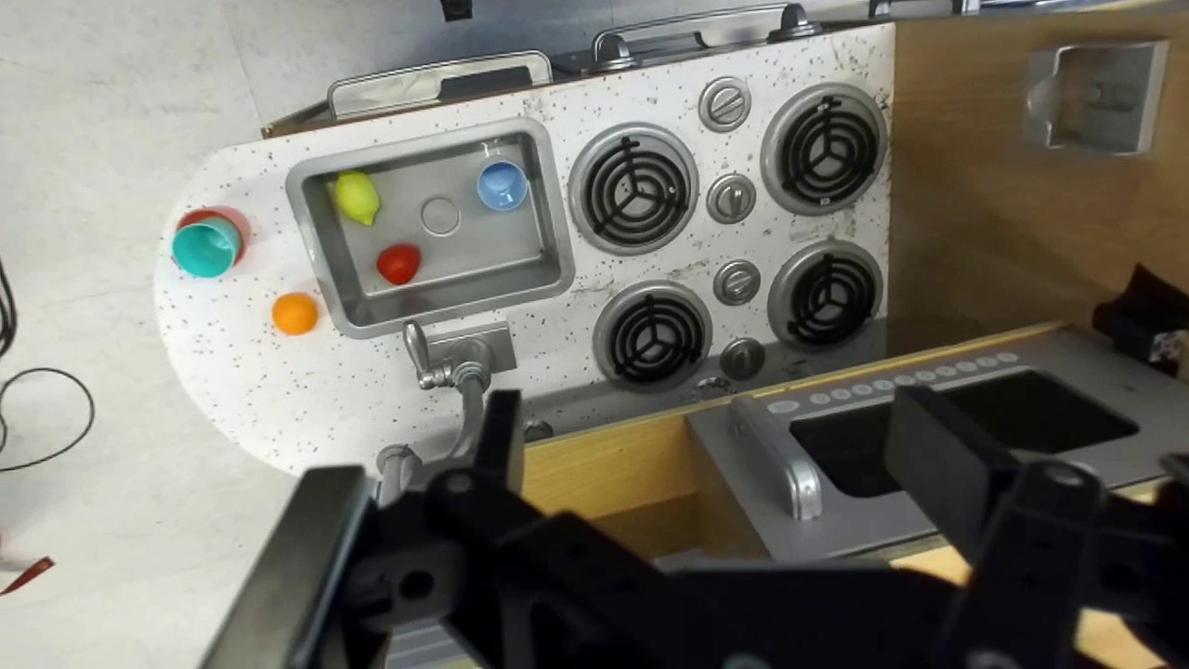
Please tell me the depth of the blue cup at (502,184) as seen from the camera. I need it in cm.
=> The camera is 67.1 cm from the blue cup at (502,184).
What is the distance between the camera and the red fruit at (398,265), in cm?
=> Depth: 71.1 cm.
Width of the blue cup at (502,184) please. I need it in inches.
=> That'd be about 2.0 in.
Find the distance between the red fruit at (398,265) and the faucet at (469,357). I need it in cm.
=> They're about 13.0 cm apart.
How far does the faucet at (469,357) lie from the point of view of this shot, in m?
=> I'd estimate 0.674 m.
